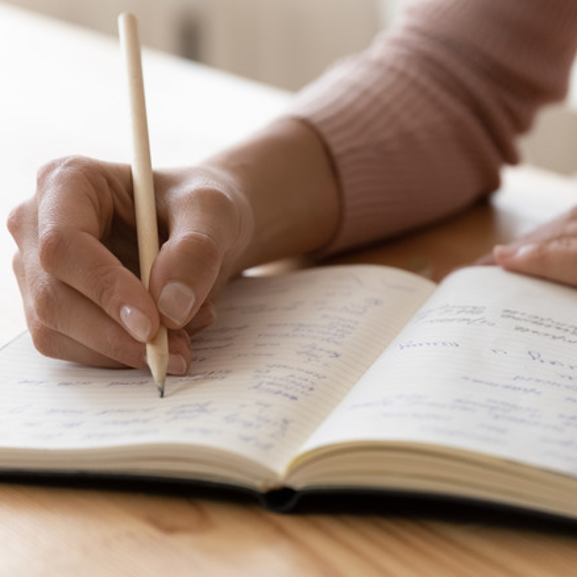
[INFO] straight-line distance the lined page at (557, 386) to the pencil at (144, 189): 195 millimetres
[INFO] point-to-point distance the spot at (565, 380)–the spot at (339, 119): 270 millimetres
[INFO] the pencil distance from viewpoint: 627 millimetres
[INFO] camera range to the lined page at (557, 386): 576 millimetres
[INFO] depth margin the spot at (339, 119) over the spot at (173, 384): 199 millimetres
